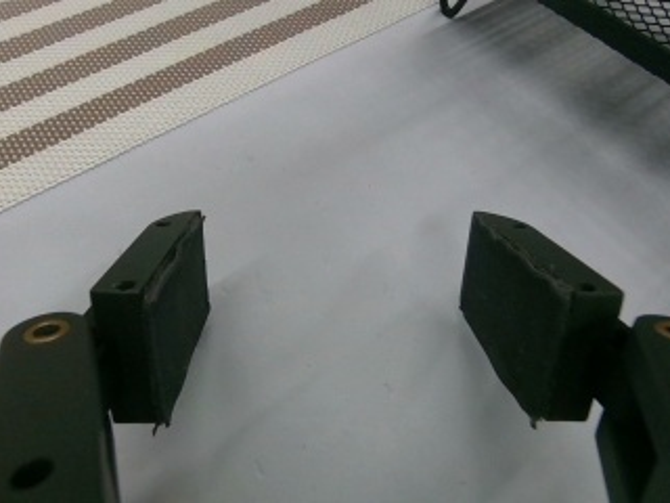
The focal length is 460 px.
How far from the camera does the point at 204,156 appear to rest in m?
0.13

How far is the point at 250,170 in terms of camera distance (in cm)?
13.1

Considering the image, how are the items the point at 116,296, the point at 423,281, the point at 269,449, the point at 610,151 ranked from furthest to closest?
the point at 610,151 > the point at 423,281 > the point at 269,449 > the point at 116,296

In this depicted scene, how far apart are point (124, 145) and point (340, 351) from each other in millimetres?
88

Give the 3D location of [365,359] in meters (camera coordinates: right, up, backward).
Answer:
(0.007, -0.025, -0.107)

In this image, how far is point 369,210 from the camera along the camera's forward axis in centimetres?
12.7

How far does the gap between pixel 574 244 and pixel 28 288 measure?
14.3cm

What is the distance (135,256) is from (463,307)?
76 mm

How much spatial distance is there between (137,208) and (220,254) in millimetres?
28

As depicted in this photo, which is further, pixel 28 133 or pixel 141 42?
pixel 141 42

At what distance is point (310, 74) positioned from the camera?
0.498ft

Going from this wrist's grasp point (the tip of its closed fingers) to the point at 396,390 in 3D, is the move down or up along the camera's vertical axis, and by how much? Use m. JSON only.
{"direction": "down", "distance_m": 0.036}

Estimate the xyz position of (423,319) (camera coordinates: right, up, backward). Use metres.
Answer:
(0.022, -0.017, -0.113)

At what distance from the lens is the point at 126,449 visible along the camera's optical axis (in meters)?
0.10

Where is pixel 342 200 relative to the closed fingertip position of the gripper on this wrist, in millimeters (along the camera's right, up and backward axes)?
(4, 10, -20)

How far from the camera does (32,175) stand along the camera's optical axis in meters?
0.12

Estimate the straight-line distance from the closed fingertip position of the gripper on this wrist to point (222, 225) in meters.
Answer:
0.03

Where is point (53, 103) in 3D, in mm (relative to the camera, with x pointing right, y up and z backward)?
(-90, 47, -138)

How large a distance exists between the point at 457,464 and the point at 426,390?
0.053ft

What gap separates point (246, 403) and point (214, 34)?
0.418 ft

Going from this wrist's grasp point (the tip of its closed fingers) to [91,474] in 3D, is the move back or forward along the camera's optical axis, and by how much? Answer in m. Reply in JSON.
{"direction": "back", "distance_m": 0.063}

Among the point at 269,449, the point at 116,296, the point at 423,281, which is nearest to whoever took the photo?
the point at 116,296

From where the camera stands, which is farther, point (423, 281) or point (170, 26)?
point (170, 26)

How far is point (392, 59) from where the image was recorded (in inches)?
6.21

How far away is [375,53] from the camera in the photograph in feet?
0.52

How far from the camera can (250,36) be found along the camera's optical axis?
15.9 cm
